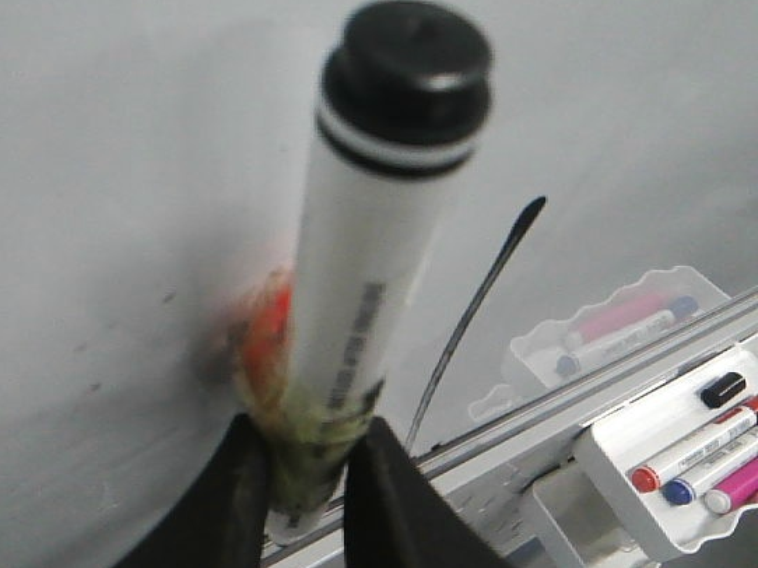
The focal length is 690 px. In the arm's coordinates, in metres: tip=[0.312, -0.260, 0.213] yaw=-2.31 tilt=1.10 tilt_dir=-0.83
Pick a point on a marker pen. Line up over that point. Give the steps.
Marker pen: at (404, 98)
Where the gripper would land: (309, 463)
Offset right in the picture ≈ -0.006 m (measured parallel to the ground, though from here the point appears right of the landing spot)
Offset up in the picture ≈ -0.002 m
Picture right, in the arm's axes = (cos(yaw), sin(yaw)) = (cos(-2.31), sin(-2.31)) = (-0.674, -0.739)
Picture up, in the arm's axes = (-sin(yaw), cos(yaw)) = (0.739, -0.674)
Move = offset right × picture right + offset up × picture up = -0.006 × (-0.674, -0.739) + (-0.002) × (0.739, -0.674) = (0.003, 0.006) m
New position = tip + move = (0.312, -0.260) + (0.003, 0.006) = (0.315, -0.254) m
Length of the move = √(0.003² + 0.006²) = 0.007 m
Lined up before the move (within 0.02 m)? 0.007 < 0.02, so yes
